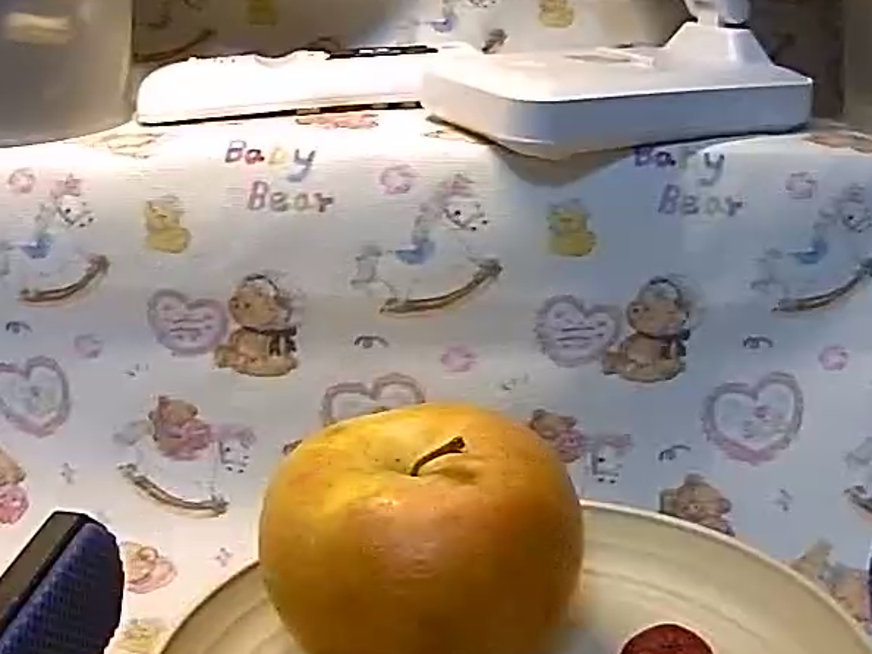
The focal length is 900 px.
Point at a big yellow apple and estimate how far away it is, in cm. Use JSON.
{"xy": [416, 552], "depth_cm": 20.0}
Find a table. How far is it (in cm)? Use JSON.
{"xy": [352, 280], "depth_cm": 29.2}
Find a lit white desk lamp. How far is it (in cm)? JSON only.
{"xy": [616, 90], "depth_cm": 27.5}
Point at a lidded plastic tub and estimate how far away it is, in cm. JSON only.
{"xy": [37, 0], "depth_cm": 28.3}
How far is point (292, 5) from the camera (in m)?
0.387
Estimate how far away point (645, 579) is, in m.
0.279
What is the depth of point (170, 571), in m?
0.292
